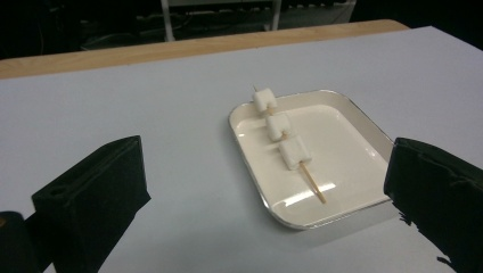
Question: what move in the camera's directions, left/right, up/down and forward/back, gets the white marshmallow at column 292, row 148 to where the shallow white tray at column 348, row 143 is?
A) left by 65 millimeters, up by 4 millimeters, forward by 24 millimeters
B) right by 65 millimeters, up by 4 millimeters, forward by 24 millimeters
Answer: B

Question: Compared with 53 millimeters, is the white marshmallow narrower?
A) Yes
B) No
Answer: A

